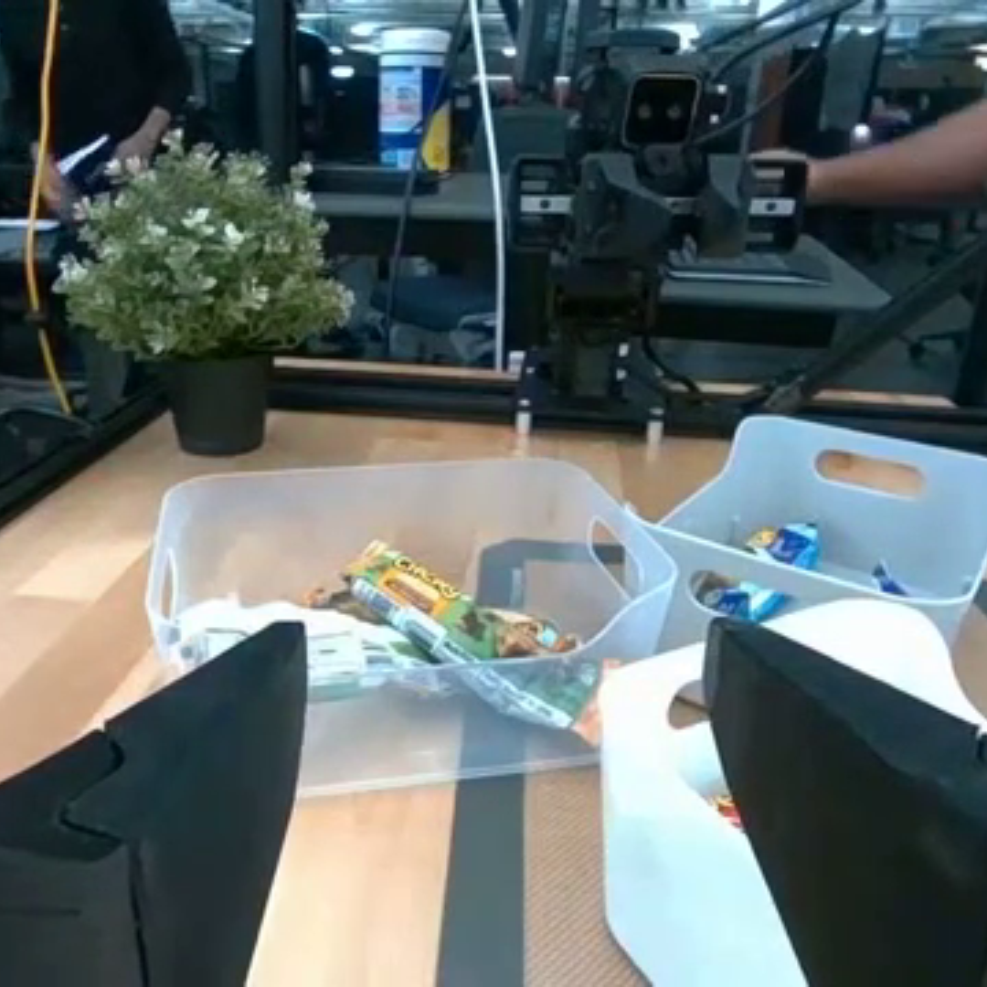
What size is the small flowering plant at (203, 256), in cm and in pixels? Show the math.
Real size: about 19.1 cm
Endpoints: (80, 227), (347, 291)
Size in pixels = sqrt((347 - 80)^2 + (291 - 227)^2) = 275 px
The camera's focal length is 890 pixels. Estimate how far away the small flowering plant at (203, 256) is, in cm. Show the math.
Distance = focal length * real size / size in pixels = 890 * 19.1 / 275 = 61.8 cm
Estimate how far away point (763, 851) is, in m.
0.092
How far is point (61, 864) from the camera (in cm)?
4.6
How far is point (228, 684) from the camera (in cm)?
8.3
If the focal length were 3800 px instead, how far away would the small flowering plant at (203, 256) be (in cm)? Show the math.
Distance = focal length * real size / size in pixels = 3800 * 19.1 / 275 = 263.9 cm
